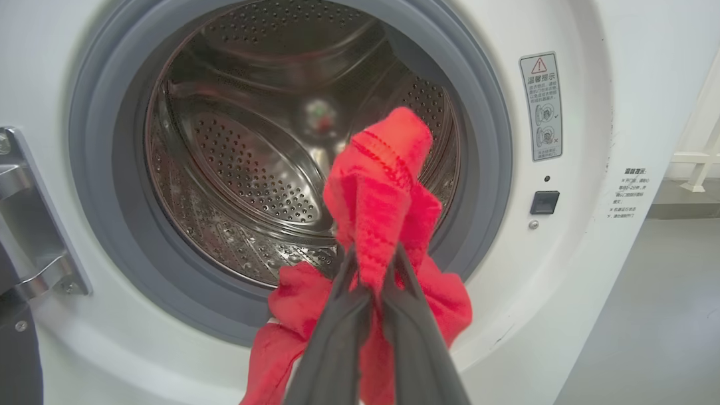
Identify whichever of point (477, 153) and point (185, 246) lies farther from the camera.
Point (185, 246).
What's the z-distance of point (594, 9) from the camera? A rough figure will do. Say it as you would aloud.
Nineteen centimetres.
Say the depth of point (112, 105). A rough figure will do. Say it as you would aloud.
Twenty-one centimetres.
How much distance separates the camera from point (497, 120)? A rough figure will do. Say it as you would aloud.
Twenty-three centimetres.
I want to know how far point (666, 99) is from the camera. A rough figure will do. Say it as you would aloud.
Twenty-two centimetres.
